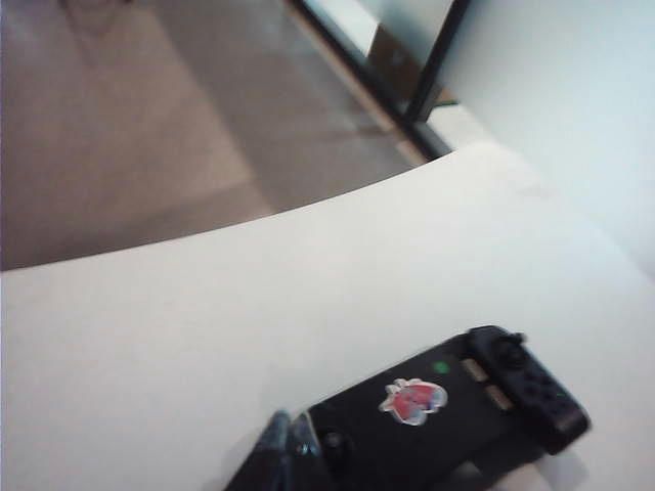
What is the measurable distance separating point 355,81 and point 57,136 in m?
1.240

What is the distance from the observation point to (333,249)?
45.8cm

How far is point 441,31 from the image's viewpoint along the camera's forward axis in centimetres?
161.5

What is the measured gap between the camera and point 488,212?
0.559m

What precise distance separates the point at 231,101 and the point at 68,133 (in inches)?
23.10

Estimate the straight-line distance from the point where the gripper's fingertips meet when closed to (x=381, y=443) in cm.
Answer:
24.1

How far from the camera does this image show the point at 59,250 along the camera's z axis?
4.154ft

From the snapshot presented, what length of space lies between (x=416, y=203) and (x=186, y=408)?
329 millimetres

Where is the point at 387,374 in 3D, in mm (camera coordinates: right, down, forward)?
(39, 98, 354)

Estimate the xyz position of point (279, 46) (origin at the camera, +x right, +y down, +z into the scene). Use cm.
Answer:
(-25.8, -92.2, 214.5)

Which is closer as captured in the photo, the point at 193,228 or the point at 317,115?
the point at 193,228

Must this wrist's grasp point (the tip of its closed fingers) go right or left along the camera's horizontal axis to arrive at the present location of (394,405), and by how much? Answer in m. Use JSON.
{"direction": "right", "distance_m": 0.052}

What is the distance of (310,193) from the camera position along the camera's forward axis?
1624 millimetres

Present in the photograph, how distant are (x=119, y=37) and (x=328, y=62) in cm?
88.2

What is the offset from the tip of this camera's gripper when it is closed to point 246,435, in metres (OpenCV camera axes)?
(-0.054, 0.094, 0.232)

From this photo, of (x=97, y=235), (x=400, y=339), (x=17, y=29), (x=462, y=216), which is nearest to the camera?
(x=400, y=339)

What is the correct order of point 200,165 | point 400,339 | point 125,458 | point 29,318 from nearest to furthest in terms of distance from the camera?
point 125,458 → point 29,318 → point 400,339 → point 200,165

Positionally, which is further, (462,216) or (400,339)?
(462,216)

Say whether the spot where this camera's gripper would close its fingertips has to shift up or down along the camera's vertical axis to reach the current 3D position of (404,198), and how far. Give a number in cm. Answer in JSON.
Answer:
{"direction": "up", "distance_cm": 9.3}

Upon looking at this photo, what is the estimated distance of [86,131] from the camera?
154.0 centimetres

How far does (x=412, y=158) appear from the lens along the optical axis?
1887mm

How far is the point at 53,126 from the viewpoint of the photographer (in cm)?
151.7

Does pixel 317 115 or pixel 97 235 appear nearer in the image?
pixel 97 235

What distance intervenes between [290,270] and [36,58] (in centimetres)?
177.9

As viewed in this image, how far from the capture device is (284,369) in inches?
14.38

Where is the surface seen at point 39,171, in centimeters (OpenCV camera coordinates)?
(-88.9, -22.7, 140.0)

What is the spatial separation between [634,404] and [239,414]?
358mm
